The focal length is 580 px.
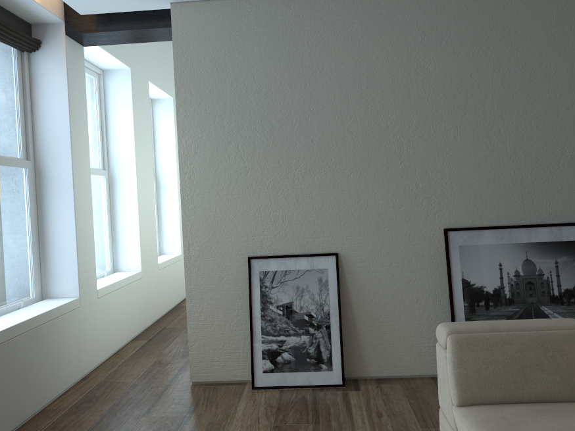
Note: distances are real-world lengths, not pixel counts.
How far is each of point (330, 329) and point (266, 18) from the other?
244 centimetres

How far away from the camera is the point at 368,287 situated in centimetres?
452

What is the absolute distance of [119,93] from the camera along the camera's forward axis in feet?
21.8

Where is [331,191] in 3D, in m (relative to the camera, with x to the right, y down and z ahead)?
(0.34, -0.19, 4.51)

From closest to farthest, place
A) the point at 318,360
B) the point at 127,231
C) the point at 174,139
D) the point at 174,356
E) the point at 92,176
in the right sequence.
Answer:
the point at 318,360 → the point at 174,356 → the point at 92,176 → the point at 127,231 → the point at 174,139

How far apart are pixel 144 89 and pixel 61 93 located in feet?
7.61

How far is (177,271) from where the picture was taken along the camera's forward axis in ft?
27.6

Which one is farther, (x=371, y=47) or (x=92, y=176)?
(x=92, y=176)

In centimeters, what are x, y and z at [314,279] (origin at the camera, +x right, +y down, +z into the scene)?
(20, 50, 449)

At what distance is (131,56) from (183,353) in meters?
3.42

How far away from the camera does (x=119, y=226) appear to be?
6693mm

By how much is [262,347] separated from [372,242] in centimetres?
117

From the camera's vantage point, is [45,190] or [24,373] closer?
[24,373]

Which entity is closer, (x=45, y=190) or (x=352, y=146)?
(x=352, y=146)

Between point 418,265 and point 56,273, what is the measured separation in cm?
300

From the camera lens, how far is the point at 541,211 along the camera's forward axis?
4.44 metres

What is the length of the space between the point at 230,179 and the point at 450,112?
1.76m

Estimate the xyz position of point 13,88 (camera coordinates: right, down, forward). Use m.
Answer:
(-2.23, -1.03, 4.69)

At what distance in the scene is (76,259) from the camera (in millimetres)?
4915

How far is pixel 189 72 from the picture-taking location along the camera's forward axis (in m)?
4.54

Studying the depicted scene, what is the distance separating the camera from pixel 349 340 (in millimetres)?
4541

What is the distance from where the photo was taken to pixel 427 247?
4.49m

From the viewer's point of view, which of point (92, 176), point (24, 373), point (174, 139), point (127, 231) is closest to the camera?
point (24, 373)
